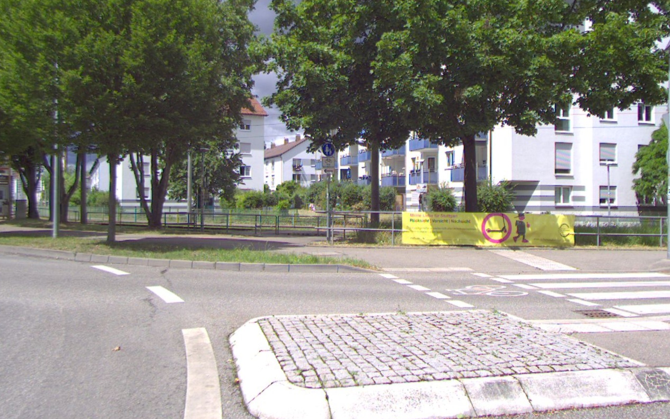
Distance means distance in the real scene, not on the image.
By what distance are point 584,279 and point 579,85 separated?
6887 mm

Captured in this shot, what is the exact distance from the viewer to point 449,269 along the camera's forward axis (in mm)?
11207

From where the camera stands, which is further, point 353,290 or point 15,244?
point 15,244

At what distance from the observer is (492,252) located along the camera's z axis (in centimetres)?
1346

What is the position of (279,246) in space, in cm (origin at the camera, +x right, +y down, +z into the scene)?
(-152, 98, 1425)

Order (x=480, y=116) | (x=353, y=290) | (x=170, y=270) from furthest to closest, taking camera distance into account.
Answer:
(x=480, y=116) → (x=170, y=270) → (x=353, y=290)

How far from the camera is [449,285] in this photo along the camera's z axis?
9.33 meters

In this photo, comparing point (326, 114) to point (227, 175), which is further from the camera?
point (227, 175)

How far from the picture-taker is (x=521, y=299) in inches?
317

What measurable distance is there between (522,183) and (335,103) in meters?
20.7

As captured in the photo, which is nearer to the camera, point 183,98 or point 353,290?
point 353,290

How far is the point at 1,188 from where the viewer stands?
3224cm

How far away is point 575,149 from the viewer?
3484cm

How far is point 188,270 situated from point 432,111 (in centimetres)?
746

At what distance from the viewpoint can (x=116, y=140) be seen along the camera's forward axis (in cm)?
1283

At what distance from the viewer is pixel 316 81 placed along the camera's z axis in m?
15.2

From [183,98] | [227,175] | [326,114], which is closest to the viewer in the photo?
[183,98]

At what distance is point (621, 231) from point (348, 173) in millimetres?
46418

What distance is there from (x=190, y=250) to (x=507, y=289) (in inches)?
292

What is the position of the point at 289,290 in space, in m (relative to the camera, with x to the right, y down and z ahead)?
(-0.73, 1.26, 8.46)

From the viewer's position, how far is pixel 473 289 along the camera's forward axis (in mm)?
8844

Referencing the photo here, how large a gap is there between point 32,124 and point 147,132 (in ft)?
8.50

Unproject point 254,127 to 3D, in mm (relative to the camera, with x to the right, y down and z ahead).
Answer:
(-9932, -9806, 64193)
